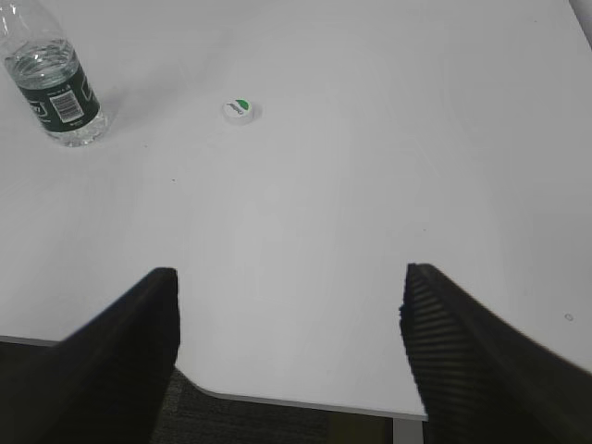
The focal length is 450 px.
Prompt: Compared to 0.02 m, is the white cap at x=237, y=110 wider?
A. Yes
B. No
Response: A.

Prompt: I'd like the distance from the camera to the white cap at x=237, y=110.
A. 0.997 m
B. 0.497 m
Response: B.

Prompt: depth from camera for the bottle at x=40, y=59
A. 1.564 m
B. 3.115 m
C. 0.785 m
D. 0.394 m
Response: D.

